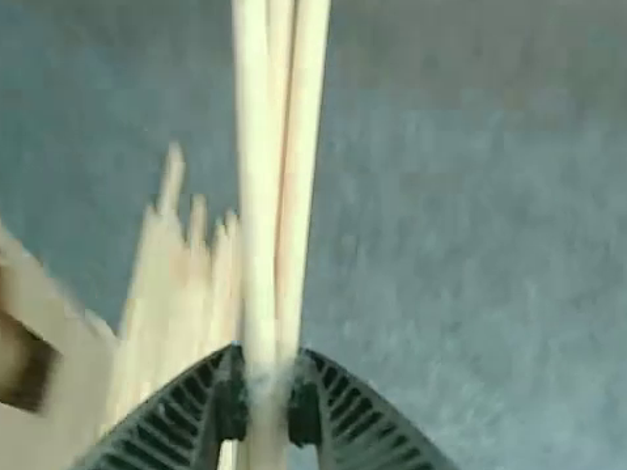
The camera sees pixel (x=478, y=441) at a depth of 0.259 metres.
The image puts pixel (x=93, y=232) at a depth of 0.292 metres.
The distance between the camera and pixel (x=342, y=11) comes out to 0.359 metres.
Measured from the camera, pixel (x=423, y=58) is 0.349 metres away.
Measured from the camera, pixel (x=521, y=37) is 0.359 metres away.
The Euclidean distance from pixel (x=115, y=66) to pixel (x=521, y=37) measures 0.237 metres.
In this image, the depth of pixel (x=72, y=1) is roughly 0.350 metres.
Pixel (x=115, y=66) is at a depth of 0.334 metres.
